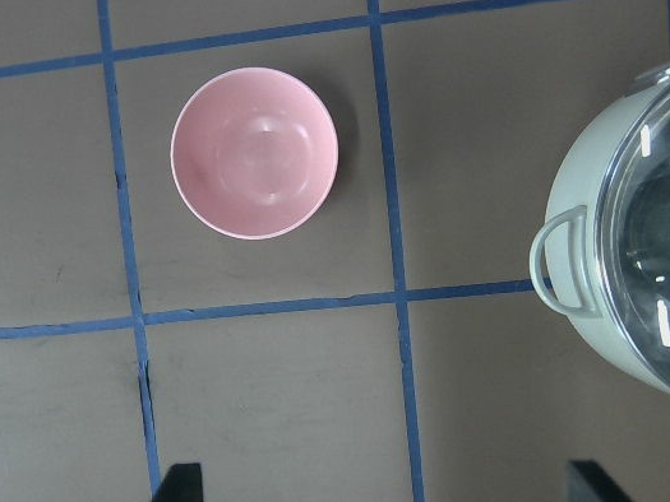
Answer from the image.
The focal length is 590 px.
Say how far the surface at (638, 89) is from the surface at (481, 451). (in millimeters) Digits only.

314

How far apart, point to point, are the surface at (335, 264) and the surface at (377, 144), in millimeters? Digits only.

110

Which of the surface at (638, 89) or the surface at (481, 451) is the shorter distance from the camera?

surface at (638, 89)

Looking at this photo, what's the depth of the surface at (377, 144), in millimeters? Digits only.

508

What depth does the camera see the surface at (416, 198) at, in millimeters? Digits only.

507

